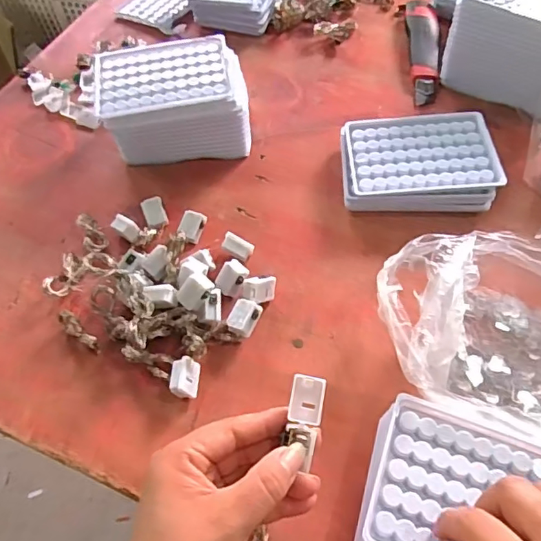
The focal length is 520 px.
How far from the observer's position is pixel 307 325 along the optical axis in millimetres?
418

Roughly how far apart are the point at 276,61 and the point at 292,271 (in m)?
0.294

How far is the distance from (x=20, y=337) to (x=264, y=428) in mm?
232

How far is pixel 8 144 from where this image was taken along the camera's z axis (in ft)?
1.771

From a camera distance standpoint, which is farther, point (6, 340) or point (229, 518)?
point (6, 340)

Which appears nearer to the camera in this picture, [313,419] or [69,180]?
[313,419]

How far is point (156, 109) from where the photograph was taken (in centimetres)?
46.4

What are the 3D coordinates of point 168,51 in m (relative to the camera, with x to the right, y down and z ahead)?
(-0.101, -0.216, 0.495)

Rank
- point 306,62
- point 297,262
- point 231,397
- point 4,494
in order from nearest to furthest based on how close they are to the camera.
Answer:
point 231,397, point 297,262, point 306,62, point 4,494

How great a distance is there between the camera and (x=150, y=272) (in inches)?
16.89

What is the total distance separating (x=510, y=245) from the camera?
401 mm

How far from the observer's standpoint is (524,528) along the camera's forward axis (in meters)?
0.260

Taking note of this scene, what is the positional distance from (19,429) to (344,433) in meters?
0.236

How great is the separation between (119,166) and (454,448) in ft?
1.288

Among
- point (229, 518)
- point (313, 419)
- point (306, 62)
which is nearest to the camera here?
point (229, 518)

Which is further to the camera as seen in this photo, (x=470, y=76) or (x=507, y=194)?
(x=470, y=76)

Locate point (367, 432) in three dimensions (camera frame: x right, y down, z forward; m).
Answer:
(0.069, 0.115, 0.376)

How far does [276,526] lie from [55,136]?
0.437m

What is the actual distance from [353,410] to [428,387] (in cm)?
6.4

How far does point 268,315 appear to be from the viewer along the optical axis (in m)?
0.425

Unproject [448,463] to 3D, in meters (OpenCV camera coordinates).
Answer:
(0.111, 0.120, 0.333)

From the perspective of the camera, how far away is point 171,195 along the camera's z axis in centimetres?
50.1

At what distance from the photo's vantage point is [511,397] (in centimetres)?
38.1
